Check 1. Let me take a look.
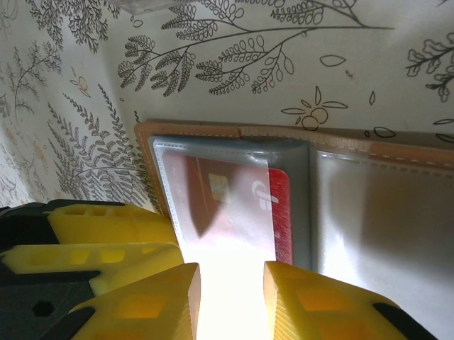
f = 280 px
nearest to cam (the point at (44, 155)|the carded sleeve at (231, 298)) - The carded sleeve at (231, 298)
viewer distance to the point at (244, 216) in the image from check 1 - 0.10 m
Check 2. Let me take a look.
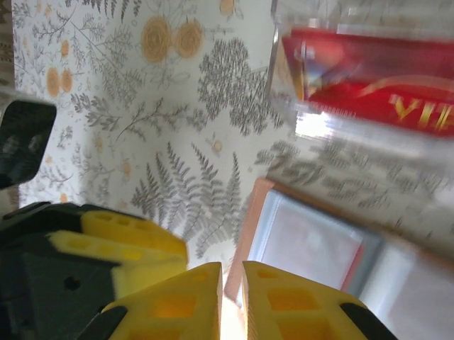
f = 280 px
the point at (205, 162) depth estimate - 0.23 m
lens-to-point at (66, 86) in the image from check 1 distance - 0.16 m
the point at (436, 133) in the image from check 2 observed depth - 0.13 m
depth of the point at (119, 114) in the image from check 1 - 0.14 m
